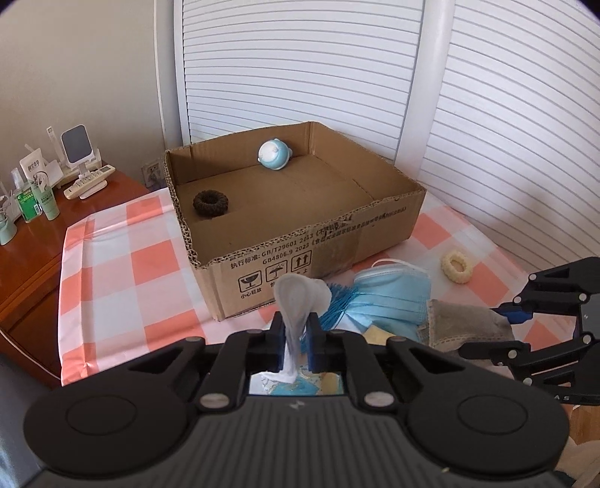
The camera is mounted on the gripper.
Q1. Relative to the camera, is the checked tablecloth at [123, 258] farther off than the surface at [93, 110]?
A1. No

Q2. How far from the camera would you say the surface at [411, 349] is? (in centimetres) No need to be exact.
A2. Around 9 centimetres.

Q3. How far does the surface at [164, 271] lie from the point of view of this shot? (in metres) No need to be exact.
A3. The surface at [164, 271] sits about 0.29 metres away.

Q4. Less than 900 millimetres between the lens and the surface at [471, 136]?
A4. Yes

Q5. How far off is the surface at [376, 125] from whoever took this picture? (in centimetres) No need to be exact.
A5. It's about 52 centimetres away.

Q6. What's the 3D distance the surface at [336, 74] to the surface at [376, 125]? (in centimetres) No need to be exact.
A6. Around 14 centimetres, point to point.

